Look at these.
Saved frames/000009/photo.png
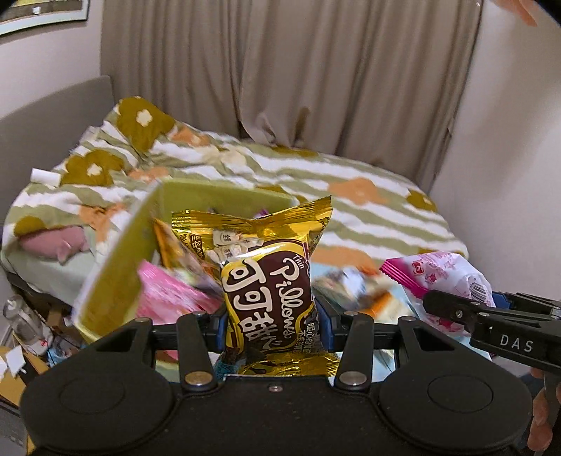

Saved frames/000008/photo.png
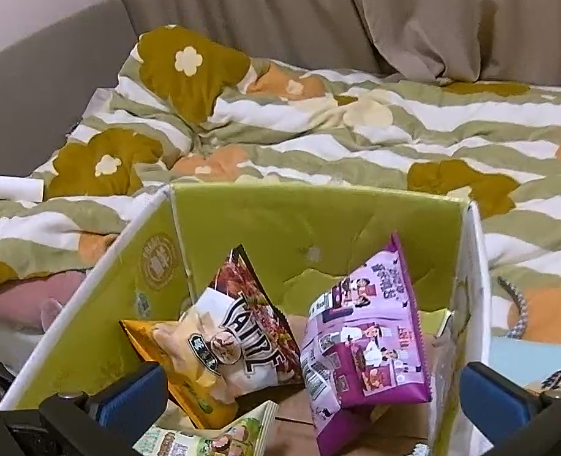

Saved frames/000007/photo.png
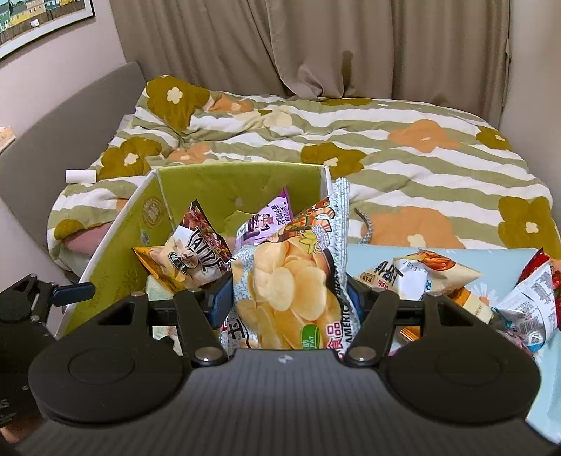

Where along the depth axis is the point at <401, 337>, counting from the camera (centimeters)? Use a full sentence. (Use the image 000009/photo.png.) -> In camera coordinates, the point at <401, 337> has a depth of 8.3 cm.
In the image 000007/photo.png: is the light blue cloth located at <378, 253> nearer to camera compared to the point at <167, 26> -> yes
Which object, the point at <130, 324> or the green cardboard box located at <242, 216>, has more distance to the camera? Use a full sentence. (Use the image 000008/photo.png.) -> Of the pair the point at <130, 324> and the green cardboard box located at <242, 216>, the one farther out is the green cardboard box located at <242, 216>.
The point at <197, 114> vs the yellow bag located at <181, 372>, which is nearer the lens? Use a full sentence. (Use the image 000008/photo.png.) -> In the depth comparison of the point at <197, 114> and the yellow bag located at <181, 372>, the closer one is the yellow bag located at <181, 372>.
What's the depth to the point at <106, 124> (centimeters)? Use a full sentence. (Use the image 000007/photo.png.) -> Along the camera's viewing axis, the point at <106, 124> is 103.7 cm out.
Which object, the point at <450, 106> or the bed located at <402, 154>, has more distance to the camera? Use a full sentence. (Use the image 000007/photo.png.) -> Between the point at <450, 106> and the bed located at <402, 154>, the more distant from the lens is the point at <450, 106>.
